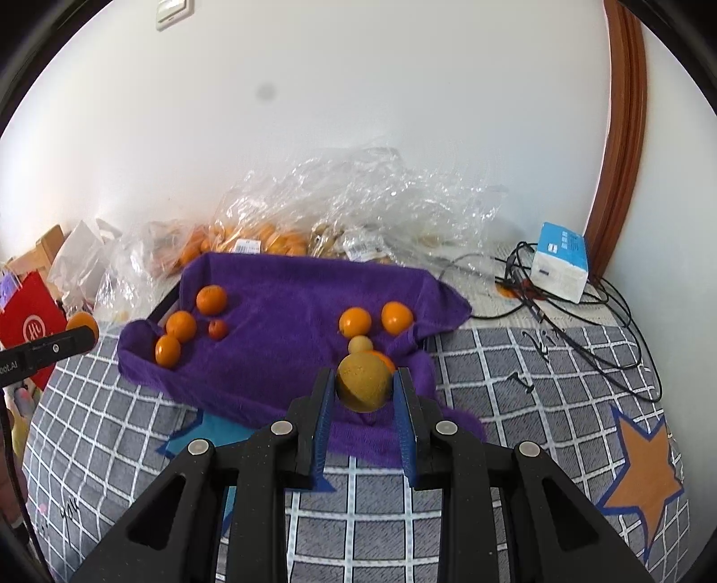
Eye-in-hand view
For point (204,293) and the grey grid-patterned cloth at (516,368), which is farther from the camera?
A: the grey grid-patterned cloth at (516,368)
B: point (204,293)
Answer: B
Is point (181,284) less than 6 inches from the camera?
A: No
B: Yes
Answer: A
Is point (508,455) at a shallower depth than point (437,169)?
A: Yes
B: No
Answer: A
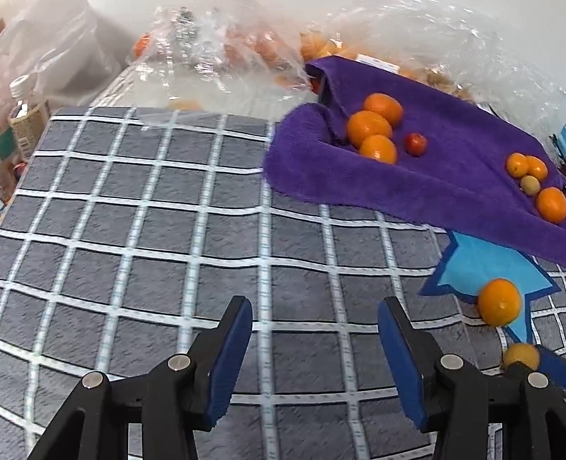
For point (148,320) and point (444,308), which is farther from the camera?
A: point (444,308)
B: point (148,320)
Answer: A
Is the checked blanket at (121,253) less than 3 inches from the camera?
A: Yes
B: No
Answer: B
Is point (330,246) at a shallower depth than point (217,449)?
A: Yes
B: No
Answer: B
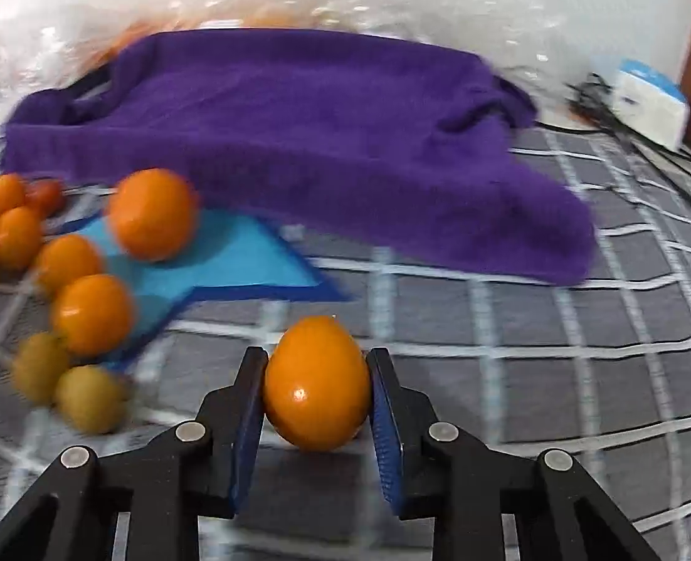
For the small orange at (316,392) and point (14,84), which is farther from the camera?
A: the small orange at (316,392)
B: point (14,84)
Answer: B
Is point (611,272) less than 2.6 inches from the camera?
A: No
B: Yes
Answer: A
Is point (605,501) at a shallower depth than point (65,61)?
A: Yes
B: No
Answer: A
